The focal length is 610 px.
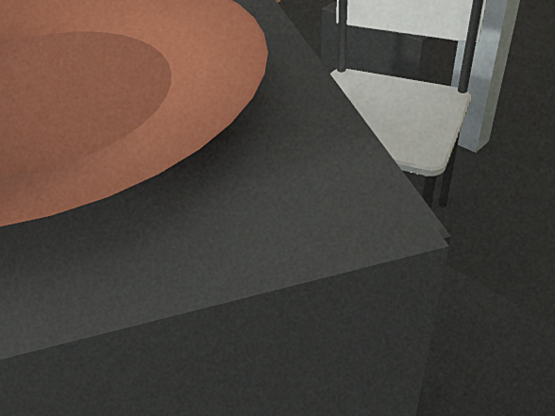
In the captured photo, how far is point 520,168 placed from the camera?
2269 millimetres

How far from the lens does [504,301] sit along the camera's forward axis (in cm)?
87.4

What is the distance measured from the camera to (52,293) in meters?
0.22

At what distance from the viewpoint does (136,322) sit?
0.698 ft

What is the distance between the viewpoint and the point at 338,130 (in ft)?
0.96

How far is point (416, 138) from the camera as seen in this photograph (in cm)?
166.7

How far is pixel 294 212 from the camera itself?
25.1 cm

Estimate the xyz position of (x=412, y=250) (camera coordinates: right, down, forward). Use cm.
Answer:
(5.1, 1.6, 23.3)

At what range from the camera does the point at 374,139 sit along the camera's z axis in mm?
286

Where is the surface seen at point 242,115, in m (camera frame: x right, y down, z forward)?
(-0.018, -0.047, 0.306)

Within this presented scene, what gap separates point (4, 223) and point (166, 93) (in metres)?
0.12

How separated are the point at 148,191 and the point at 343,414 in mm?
140

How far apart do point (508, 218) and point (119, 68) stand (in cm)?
194.5

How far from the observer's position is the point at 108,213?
0.839 feet

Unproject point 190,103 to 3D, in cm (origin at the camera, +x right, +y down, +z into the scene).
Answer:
(-4.3, -5.2, 29.8)
